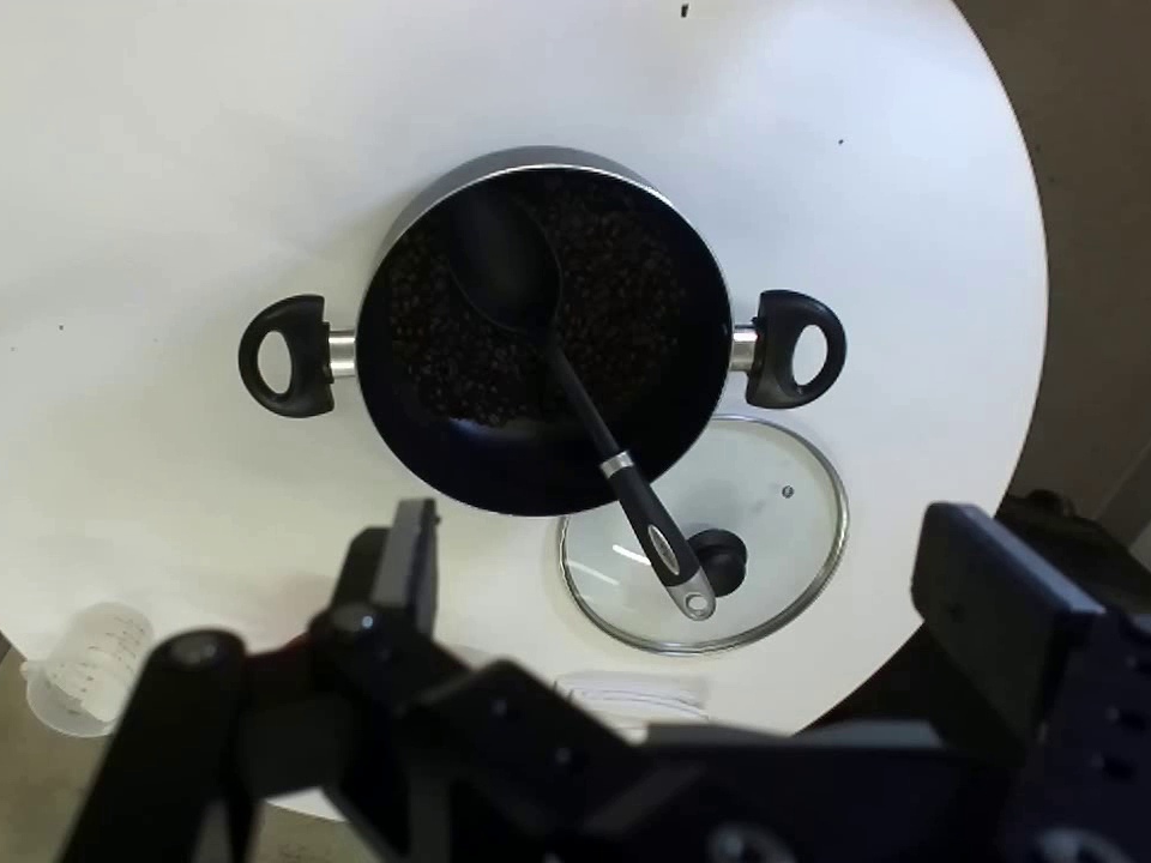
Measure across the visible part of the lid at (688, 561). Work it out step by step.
Actual size ≈ 24.3 cm
Edge pixels: (595, 624), (830, 466)
Size in pixels = √((830 - 595)² + (624 - 466)²) = 283 px
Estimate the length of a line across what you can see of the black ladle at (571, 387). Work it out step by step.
Actual size ≈ 33.9 cm
Edge pixels: (461, 189), (700, 619)
Size in pixels = √((700 - 461)² + (619 - 189)²) = 492 px
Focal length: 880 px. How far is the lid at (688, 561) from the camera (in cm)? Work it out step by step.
Distance = focal length · actual size / size in pixels = 880 · 24.3 / 283 = 75.6 cm
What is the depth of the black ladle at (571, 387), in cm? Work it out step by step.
Distance = focal length · actual size / size in pixels = 880 · 33.9 / 492 = 60.6 cm
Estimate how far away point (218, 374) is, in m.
0.67
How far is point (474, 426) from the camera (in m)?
0.70
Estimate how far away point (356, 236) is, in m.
0.62
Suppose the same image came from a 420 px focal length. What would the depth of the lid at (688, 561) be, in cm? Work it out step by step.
Distance = focal length · actual size / size in pixels = 420 · 24.3 / 283 = 36.1 cm
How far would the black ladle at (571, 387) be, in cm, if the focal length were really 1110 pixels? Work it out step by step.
Distance = focal length · actual size / size in pixels = 1110 · 33.9 / 492 = 76.5 cm
